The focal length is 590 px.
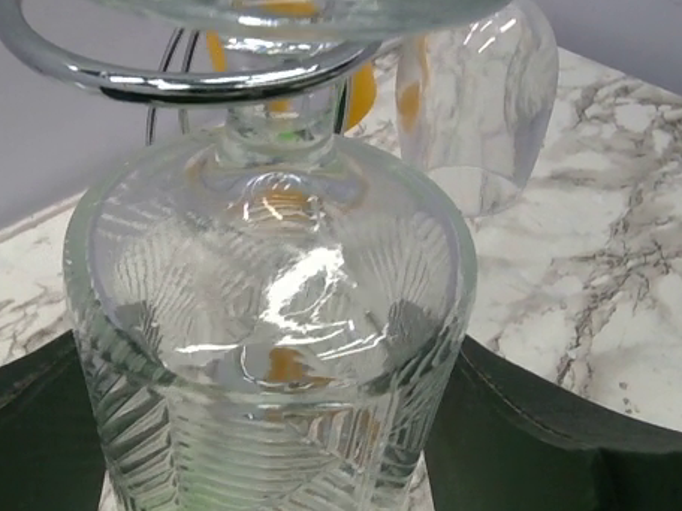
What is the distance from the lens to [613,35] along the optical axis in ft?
2.345

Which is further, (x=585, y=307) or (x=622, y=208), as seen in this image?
(x=622, y=208)

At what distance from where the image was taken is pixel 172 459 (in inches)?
4.22

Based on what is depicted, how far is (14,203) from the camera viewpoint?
51.2 centimetres

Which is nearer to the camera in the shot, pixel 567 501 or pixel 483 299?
pixel 567 501

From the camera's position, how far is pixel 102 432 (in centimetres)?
11.5

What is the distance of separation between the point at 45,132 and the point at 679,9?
2.172ft

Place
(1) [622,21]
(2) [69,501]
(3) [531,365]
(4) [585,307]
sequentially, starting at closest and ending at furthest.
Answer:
(2) [69,501] → (3) [531,365] → (4) [585,307] → (1) [622,21]

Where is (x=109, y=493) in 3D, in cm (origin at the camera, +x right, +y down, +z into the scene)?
(-14.3, 14.8, 35.3)

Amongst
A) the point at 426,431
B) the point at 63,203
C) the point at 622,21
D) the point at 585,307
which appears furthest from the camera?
the point at 622,21

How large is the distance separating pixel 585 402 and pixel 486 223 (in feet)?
1.455

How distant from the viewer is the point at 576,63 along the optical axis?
707 mm

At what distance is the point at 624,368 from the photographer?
42.4cm

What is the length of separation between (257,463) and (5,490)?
42 millimetres

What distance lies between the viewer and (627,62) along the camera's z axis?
0.713 m

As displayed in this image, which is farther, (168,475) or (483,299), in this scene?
(483,299)

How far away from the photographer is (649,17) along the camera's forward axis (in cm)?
67.6

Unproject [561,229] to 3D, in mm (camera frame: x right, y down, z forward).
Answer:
(188, -23, 517)

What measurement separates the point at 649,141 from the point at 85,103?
545 millimetres

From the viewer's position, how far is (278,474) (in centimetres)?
11.0

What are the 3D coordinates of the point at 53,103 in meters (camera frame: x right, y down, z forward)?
(-0.249, -0.132, 0.486)

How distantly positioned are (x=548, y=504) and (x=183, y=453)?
0.210 feet

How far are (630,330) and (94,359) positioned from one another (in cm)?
42.7
